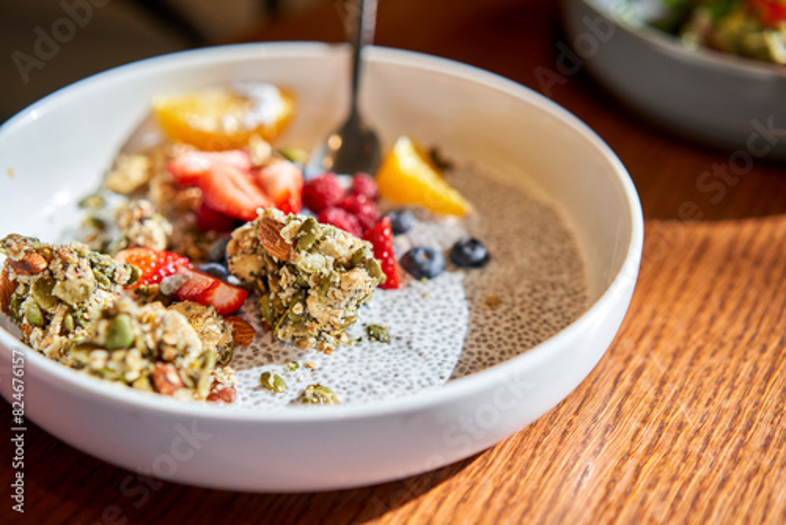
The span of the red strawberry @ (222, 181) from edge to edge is 2.1 cm.
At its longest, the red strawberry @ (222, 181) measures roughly 3.4 cm.
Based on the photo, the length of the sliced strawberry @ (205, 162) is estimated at 2.9 cm.
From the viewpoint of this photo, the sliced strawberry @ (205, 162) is 40.2 cm away.
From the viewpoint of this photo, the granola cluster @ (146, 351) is 30.6 cm away.
